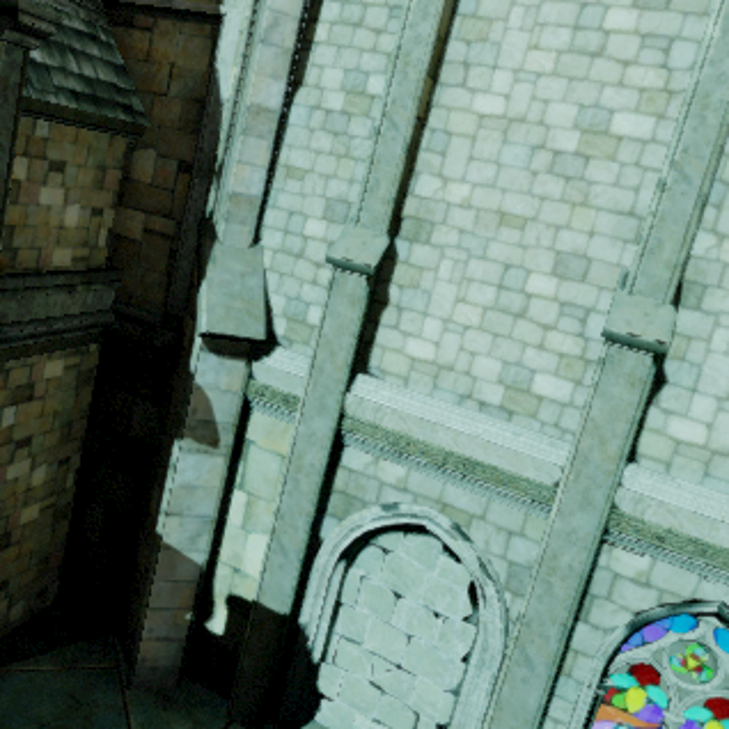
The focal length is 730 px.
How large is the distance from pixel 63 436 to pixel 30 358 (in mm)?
1761

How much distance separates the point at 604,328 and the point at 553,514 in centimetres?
231

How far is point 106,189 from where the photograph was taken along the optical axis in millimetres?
10447

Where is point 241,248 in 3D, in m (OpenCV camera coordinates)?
(-1.81, -1.70, 10.31)

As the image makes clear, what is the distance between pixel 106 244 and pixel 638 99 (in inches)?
297

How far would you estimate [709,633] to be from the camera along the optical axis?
956 centimetres

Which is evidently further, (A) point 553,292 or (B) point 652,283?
(A) point 553,292

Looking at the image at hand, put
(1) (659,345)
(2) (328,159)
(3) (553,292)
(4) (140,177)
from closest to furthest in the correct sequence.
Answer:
(1) (659,345)
(3) (553,292)
(2) (328,159)
(4) (140,177)

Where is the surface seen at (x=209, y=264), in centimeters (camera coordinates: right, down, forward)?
(-220, -142, 996)

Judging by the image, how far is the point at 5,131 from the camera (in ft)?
26.2

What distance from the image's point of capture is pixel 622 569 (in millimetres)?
9478

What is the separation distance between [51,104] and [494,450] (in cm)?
711

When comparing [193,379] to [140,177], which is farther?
[140,177]

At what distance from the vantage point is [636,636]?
10039 millimetres

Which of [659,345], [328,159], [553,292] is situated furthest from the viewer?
[328,159]

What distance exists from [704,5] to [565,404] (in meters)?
4.87

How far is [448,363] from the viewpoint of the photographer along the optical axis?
990 cm

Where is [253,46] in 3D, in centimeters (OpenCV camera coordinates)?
(-154, -436, 959)

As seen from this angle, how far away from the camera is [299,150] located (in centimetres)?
1022

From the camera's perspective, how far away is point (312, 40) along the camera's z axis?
10024mm

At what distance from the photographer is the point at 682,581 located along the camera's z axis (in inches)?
366

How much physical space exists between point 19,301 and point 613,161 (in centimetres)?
781

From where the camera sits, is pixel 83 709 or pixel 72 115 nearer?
pixel 72 115
